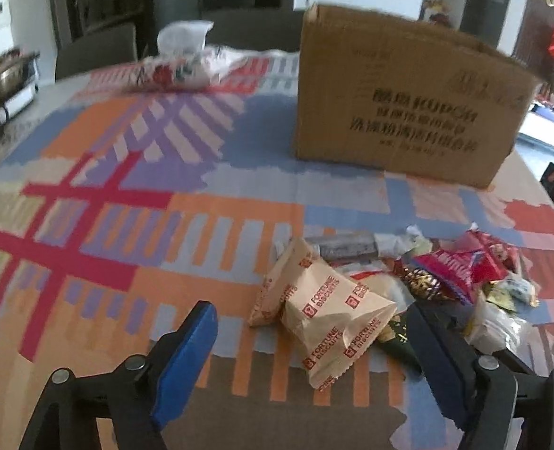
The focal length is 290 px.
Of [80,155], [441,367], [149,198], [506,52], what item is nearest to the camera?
[441,367]

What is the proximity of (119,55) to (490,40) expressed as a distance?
3.017m

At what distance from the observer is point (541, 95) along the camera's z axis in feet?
4.746

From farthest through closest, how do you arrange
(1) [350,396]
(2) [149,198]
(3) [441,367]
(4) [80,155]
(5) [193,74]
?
(5) [193,74] → (4) [80,155] → (2) [149,198] → (1) [350,396] → (3) [441,367]

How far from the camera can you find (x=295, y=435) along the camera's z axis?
0.136 metres

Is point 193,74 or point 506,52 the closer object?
point 193,74

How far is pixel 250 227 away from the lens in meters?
0.241

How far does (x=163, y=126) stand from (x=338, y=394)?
37.6cm

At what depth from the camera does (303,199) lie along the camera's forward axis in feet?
0.867

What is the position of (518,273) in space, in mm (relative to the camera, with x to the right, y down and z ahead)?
(212, 44, 190)

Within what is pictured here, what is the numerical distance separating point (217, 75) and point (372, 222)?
36.4cm

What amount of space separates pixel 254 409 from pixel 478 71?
30.7cm

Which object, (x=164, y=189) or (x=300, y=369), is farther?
(x=164, y=189)

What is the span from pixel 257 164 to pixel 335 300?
0.187m

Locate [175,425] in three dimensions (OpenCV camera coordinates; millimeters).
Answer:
(-66, 120, 139)

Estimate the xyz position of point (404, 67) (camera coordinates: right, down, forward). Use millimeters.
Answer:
(103, -133, 199)

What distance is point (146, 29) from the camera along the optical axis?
130.6 cm

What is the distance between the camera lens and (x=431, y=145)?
0.252 metres

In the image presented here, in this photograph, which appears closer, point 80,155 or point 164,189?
point 164,189

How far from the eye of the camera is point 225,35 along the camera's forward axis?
63.6 cm

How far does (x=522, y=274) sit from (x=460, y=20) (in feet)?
11.853

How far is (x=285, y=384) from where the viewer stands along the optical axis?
0.158 m

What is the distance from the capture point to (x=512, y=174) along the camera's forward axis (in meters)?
0.298
